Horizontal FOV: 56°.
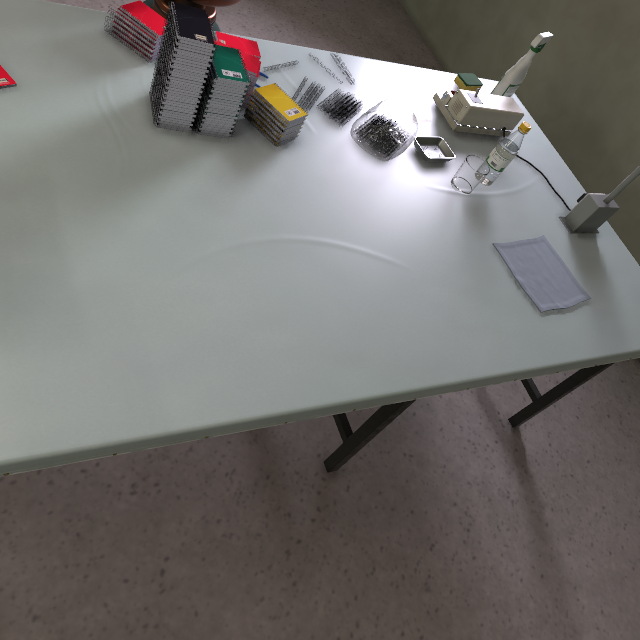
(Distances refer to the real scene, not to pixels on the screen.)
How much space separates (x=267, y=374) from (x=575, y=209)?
4.160ft

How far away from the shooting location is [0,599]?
4.655 feet

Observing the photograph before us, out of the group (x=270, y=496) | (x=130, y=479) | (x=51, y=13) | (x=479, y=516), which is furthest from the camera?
(x=479, y=516)

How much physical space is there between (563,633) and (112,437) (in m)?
1.73

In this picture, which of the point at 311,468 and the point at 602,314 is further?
the point at 311,468

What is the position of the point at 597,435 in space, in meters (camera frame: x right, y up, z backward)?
(1.192, -0.496, -2.565)

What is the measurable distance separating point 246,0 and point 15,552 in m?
3.15

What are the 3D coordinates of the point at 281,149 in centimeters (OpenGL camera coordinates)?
(-10.1, 44.6, -156.2)

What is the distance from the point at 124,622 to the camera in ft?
4.90

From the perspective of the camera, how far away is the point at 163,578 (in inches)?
62.34

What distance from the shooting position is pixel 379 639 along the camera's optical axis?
1.72 meters

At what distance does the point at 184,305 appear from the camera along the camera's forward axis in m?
1.17

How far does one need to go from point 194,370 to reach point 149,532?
76.6cm

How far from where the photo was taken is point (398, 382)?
4.173 feet

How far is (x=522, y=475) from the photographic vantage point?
2274 mm

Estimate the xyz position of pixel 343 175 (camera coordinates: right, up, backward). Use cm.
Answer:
(6.3, 38.9, -160.5)

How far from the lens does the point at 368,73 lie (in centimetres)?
197.3

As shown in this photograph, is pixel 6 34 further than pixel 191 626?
No

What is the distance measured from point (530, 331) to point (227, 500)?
3.241 feet

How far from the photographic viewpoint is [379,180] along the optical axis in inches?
65.27

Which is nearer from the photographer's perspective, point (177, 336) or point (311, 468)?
point (177, 336)

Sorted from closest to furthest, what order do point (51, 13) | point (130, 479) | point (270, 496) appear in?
point (51, 13) → point (130, 479) → point (270, 496)

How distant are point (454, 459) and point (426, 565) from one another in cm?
42.1
